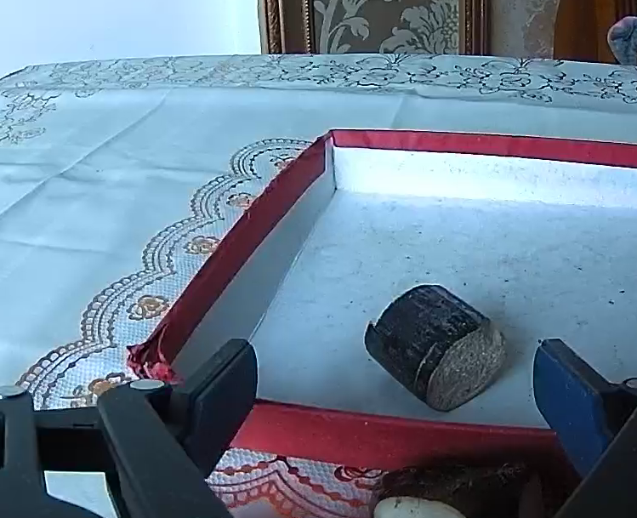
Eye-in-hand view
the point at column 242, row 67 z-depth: 24.0in.
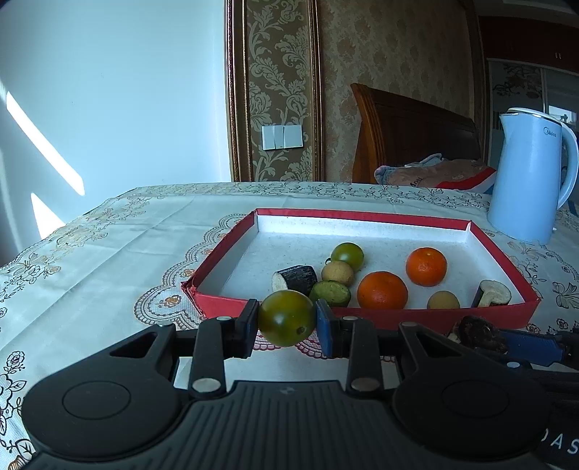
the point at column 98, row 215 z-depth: 20.1in.
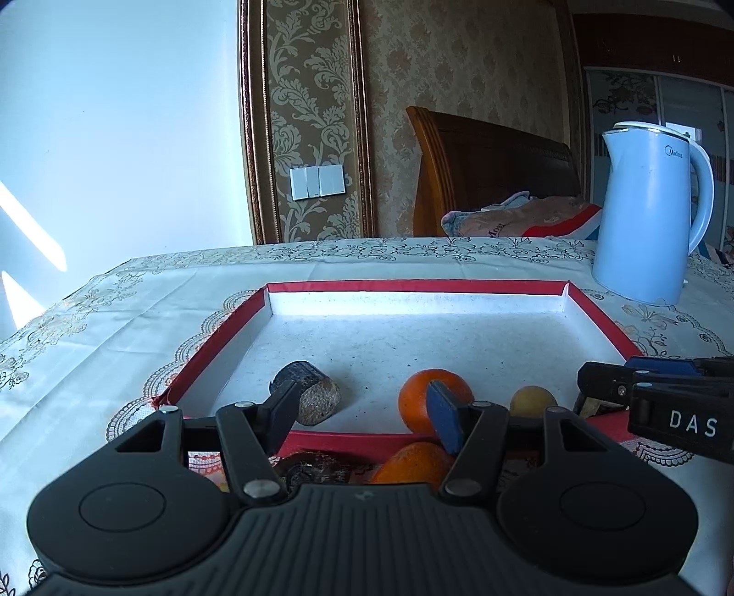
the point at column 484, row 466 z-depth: 2.6in.
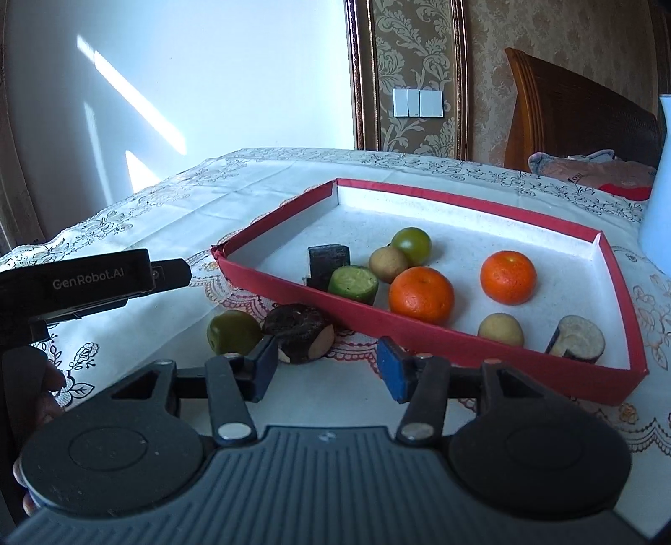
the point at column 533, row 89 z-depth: 32.5in.
